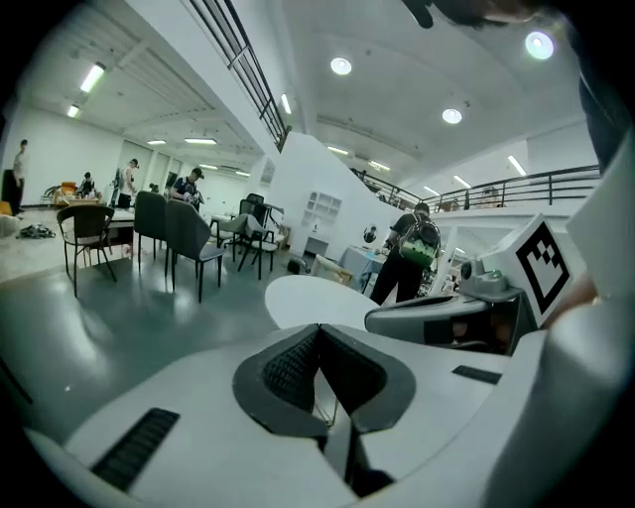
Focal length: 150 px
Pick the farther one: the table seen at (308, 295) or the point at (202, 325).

the point at (202, 325)

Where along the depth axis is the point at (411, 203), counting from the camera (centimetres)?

approximately 604.1 cm

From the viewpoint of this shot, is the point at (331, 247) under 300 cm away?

no

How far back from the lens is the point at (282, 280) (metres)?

approximately 0.604 m

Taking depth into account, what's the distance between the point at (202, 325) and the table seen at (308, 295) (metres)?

approximately 1.004 m

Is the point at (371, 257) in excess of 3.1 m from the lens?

no

